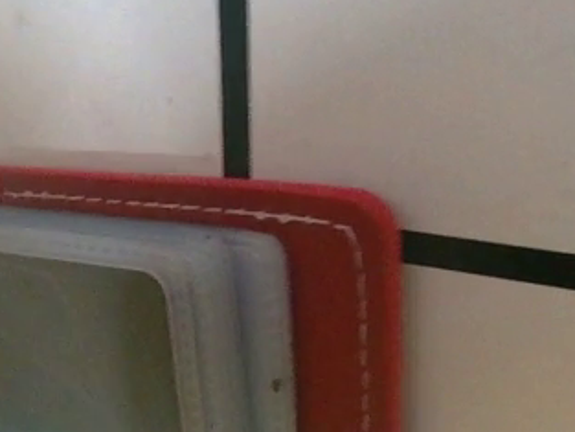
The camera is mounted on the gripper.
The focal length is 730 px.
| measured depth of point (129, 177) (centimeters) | 9.4 |
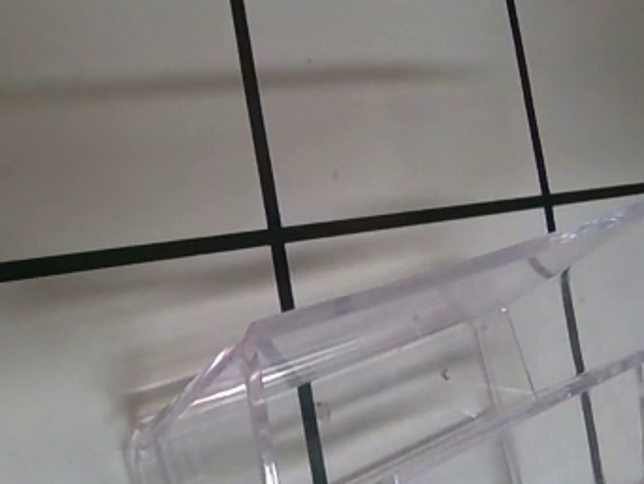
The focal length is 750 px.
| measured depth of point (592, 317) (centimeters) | 24.1 |
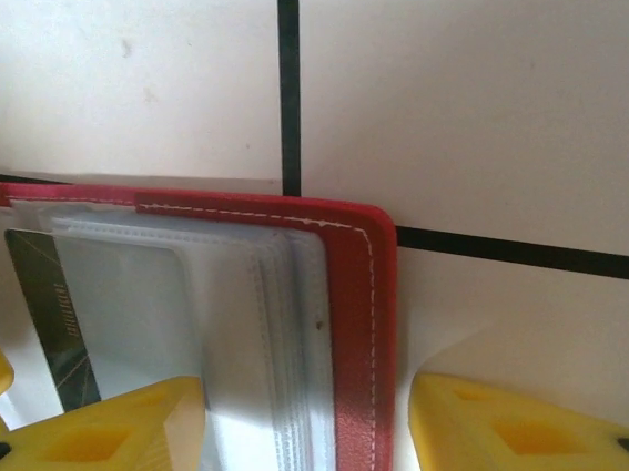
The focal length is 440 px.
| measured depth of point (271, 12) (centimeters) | 7.3 |
